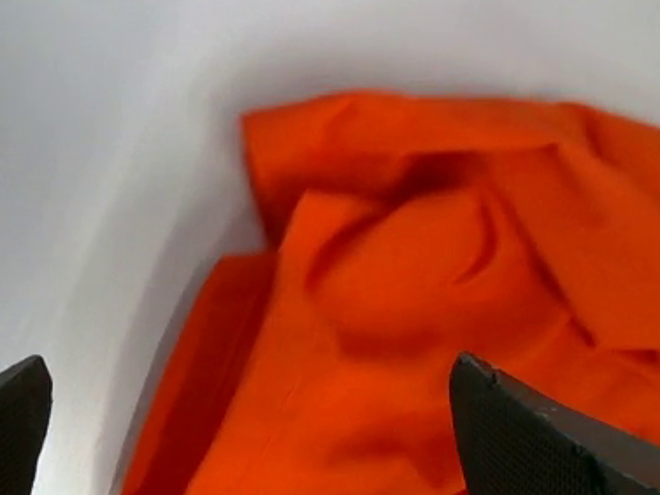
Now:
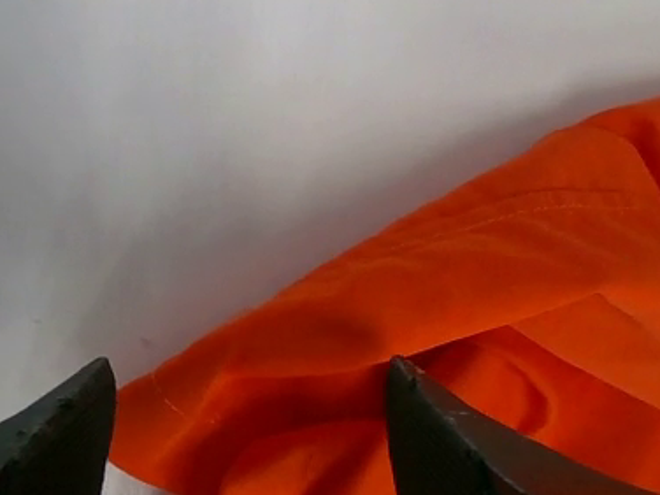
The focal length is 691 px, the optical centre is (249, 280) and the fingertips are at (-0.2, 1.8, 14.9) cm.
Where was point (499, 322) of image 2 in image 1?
[479, 144]
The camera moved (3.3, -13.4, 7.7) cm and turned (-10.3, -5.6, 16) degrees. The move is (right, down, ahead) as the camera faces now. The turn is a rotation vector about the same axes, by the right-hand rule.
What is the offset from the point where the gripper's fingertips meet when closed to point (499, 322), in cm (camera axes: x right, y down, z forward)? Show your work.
In image 1: (479, 144)
Lens distortion: small
With the camera's turn undone = (479, 144) rotated by (10.3, 5.6, -16) degrees = (503, -73)
Parallax in y = -73 − 322 = -395 px
Pixels from centre = -73 − 280 = -353 px
Depth = (focal length × move down − pixels from centre × move ahead) / parallax = (691 × (-13.4) − (-353) × 7.7) / (-395) = (-9259.4 − (-2718.1)) / (-395) = -6541.3 / (-395) = 16.6 cm
Right of the camera = (x − centre x) × depth / focal length = (499 − 249) × 16.6 / 691 = 6.0 cm
Down from the camera = (y − centre y) × depth / focal length = (322 − 280) × 16.6 / 691 = 1.0 cm
Offset = (right, down, depth) − fingertips = (6.0, 1.0, 16.6) − (-0.2, 1.8, 14.9) = (6.2, -0.8, 1.7) cm
If I closed now, would that point be between the fingertips? no
